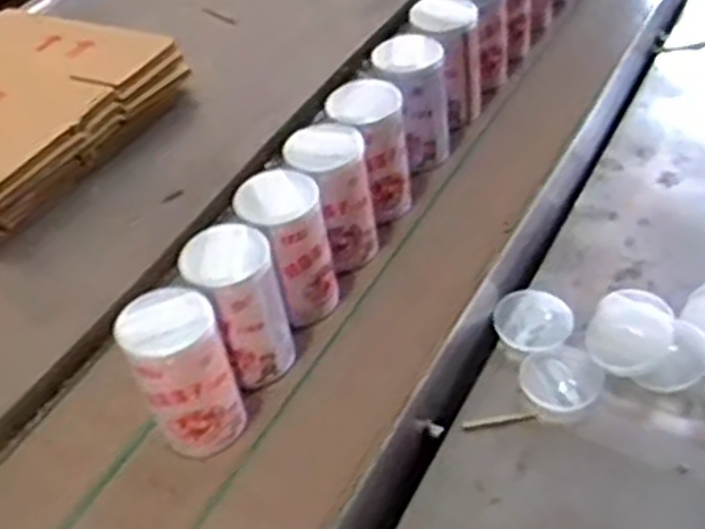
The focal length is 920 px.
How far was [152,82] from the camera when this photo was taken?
1038 mm

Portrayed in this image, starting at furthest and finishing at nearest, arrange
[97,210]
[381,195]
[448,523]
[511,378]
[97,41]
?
[97,41]
[97,210]
[381,195]
[511,378]
[448,523]

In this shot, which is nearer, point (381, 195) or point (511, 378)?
point (511, 378)

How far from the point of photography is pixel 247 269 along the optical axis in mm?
659

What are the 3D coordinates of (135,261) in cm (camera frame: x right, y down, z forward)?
(-20.2, -0.2, 86.7)

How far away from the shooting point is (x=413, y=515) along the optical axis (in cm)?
64.5

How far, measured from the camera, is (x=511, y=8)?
0.95 meters

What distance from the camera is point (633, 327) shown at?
0.73 metres

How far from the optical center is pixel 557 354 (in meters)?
0.73

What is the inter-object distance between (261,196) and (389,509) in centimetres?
25.2

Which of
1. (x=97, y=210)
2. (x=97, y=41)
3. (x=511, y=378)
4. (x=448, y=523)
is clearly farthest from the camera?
(x=97, y=41)

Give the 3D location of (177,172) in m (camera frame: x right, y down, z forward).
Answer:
(-0.183, -0.095, 0.981)

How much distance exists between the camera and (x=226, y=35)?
1.21 m

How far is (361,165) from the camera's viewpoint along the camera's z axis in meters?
0.75

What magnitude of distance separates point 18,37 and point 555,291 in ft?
2.33

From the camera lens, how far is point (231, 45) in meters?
1.20

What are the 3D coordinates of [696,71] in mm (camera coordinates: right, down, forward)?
(383, -214, 1021)

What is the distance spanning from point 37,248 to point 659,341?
593 mm

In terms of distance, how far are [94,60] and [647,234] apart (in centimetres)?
63.0

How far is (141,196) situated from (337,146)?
0.986ft

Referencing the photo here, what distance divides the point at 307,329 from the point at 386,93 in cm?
21.2
